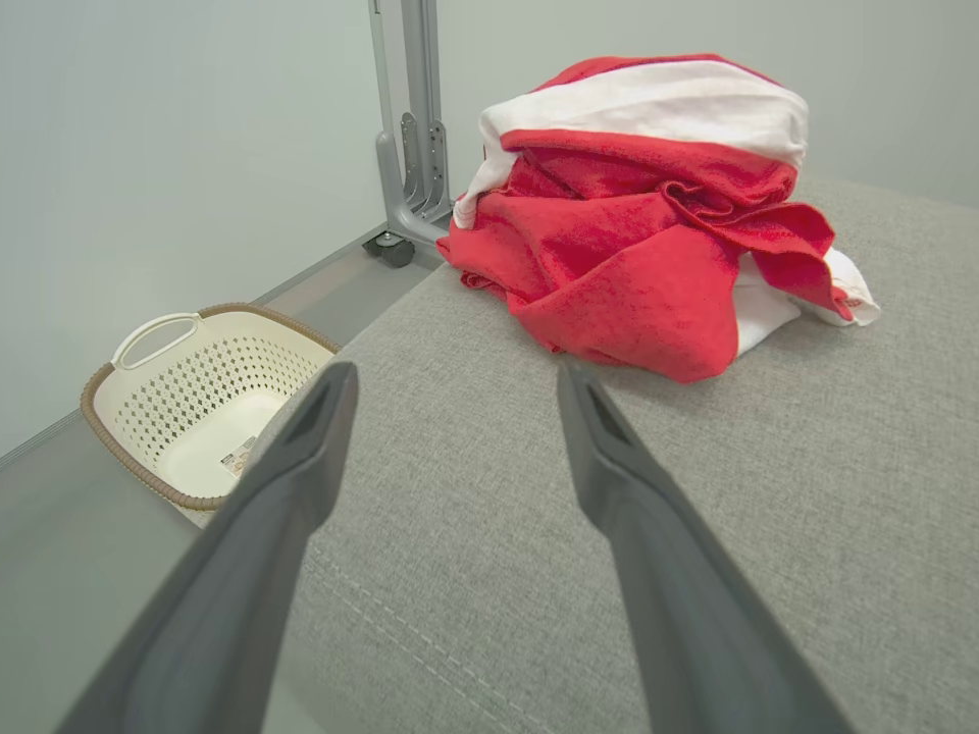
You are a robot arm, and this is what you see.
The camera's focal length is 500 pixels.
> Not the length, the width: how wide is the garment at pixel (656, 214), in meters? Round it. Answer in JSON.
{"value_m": 0.18}
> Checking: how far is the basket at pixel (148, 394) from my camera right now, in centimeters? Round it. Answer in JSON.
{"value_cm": 62}
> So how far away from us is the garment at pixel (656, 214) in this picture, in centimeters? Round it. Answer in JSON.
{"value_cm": 21}
